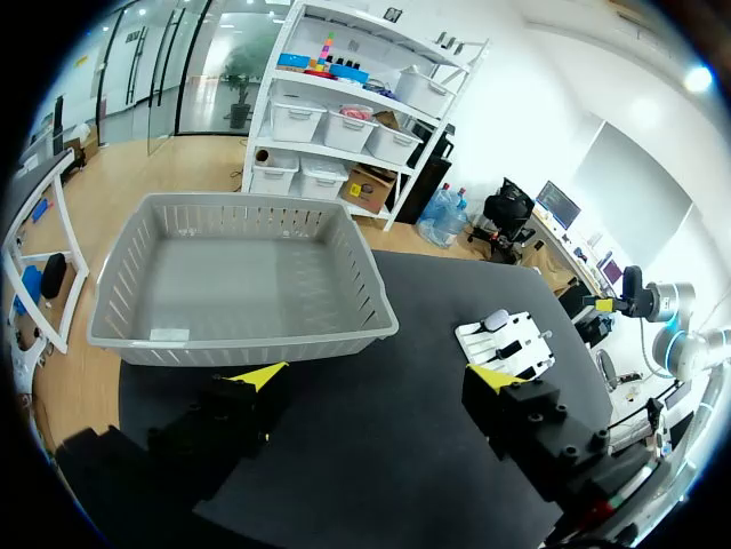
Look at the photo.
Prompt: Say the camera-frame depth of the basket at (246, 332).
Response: 0.261 m

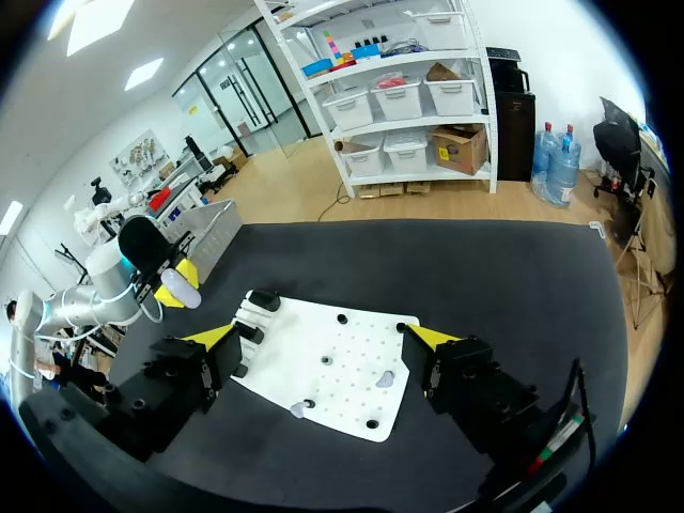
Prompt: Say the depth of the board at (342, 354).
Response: 0.260 m

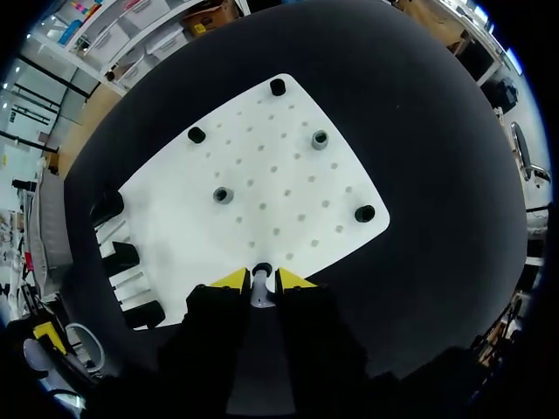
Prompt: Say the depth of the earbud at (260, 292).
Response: 0.092 m

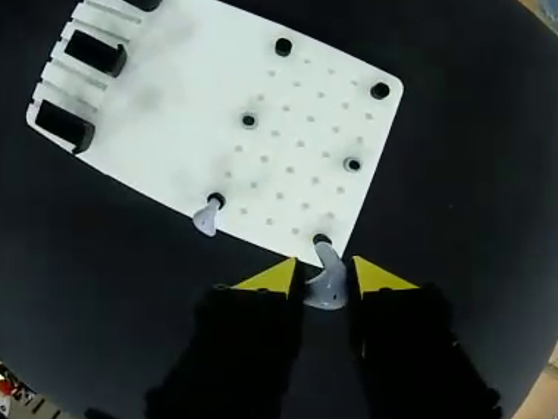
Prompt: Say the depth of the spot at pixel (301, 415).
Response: 0.257 m

